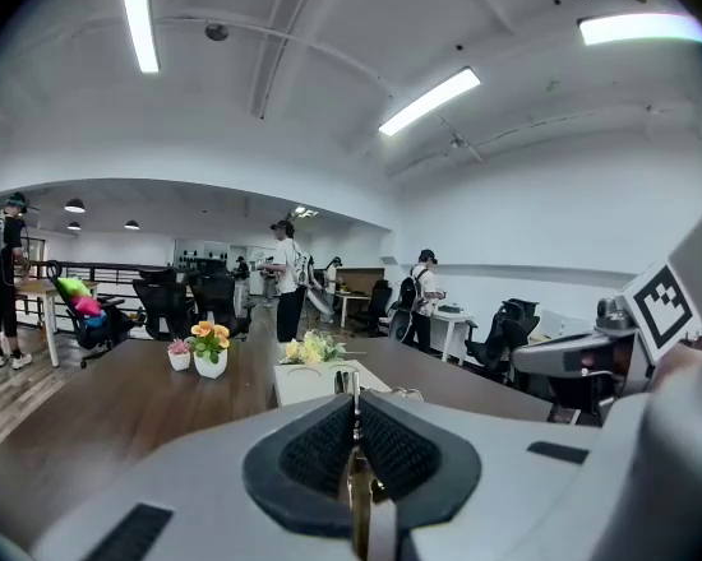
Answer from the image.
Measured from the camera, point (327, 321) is 4.28 m away.
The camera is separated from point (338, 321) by 4.38 m.
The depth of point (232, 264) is 4.44 m.
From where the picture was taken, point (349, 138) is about 2.80 m away.
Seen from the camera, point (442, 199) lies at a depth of 2.78 m.
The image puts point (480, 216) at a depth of 2.27 m.
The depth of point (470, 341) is 1.91 m.
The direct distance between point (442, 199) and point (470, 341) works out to 2.15 m.
